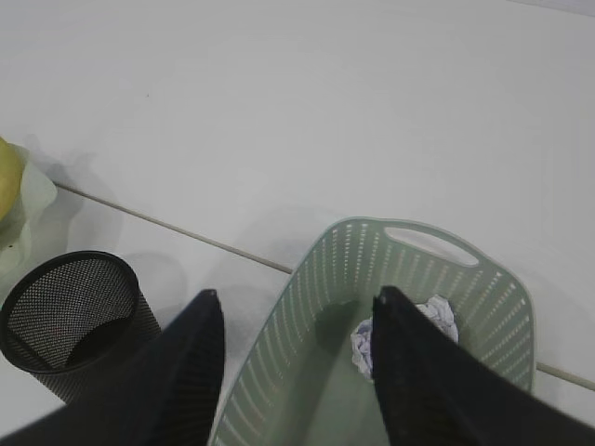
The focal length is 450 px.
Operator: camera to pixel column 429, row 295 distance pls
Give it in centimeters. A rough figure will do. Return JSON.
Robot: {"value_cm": 37}
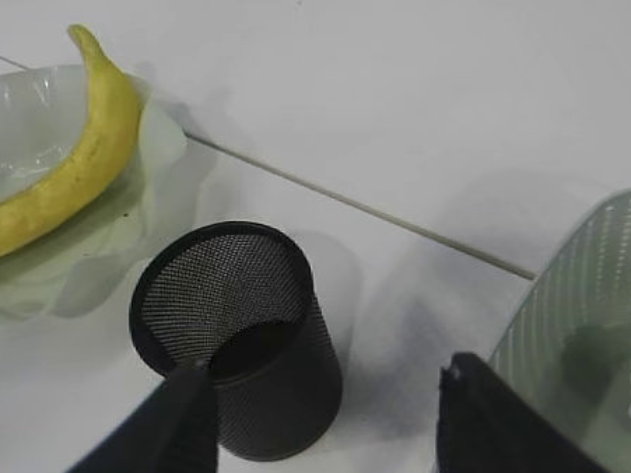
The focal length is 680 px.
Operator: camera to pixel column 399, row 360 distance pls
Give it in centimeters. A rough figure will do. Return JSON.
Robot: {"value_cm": 38}
